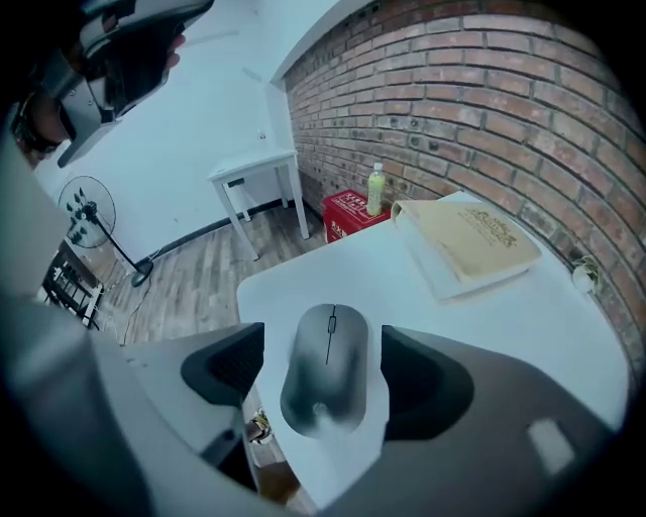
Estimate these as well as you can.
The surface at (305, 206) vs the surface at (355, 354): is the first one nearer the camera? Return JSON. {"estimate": false}
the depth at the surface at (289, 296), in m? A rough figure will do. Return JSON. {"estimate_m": 0.17}
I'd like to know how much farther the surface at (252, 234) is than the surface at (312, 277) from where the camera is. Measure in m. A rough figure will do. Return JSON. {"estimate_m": 1.36}
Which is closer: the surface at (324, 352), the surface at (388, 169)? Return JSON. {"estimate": "surface at (324, 352)"}
